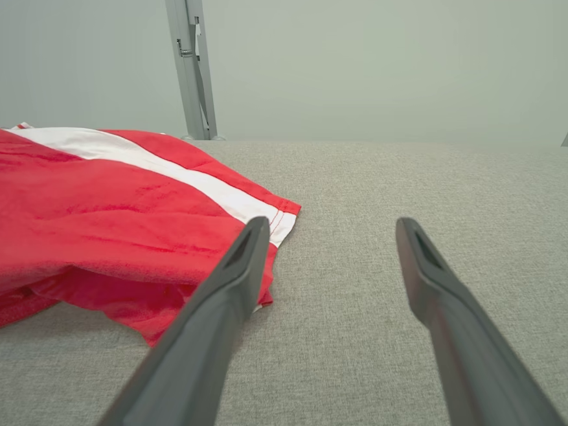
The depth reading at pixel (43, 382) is 18.0 cm.
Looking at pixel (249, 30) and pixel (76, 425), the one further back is pixel (249, 30).
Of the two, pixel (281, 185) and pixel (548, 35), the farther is pixel (548, 35).
